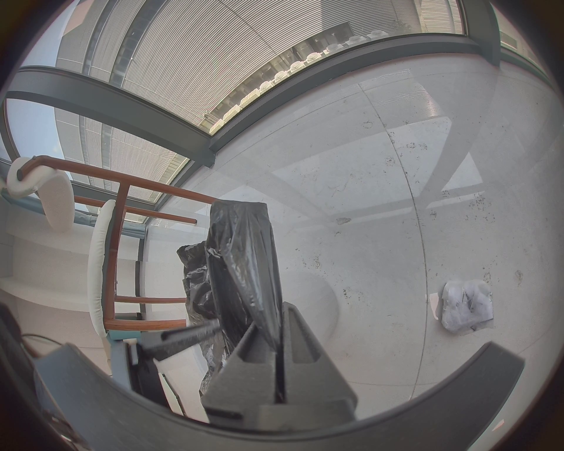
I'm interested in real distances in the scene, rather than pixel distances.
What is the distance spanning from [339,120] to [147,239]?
2.263 m

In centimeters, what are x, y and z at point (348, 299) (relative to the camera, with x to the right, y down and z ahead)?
(14.7, 15.8, 29.2)

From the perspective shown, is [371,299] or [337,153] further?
[337,153]

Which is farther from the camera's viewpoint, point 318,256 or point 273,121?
point 273,121

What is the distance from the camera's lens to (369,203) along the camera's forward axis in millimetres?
300

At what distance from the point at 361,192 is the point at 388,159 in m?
0.103

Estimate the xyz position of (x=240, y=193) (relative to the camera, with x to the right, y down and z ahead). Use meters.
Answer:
(-0.157, -0.128, 0.570)

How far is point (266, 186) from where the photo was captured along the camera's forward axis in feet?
1.610

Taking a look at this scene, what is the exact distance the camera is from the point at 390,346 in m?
0.216

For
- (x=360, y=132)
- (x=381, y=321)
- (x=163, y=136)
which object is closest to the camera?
(x=381, y=321)

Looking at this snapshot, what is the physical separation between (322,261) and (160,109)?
2.938ft

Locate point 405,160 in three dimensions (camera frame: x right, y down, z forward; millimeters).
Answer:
(275, -145, 260)

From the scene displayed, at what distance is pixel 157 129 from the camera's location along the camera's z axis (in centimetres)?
46.7

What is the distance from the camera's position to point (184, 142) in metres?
0.586

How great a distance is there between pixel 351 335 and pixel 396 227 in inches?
9.78

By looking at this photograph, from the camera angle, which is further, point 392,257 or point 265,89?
point 265,89

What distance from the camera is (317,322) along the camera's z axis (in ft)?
1.041

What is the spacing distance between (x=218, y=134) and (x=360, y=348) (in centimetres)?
102.3

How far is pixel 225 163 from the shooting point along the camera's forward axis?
0.686 meters

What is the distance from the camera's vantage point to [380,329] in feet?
0.783

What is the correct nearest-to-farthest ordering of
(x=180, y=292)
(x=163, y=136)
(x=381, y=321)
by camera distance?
(x=381, y=321)
(x=163, y=136)
(x=180, y=292)

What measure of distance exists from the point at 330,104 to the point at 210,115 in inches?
22.68

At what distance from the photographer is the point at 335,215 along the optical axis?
1.121ft
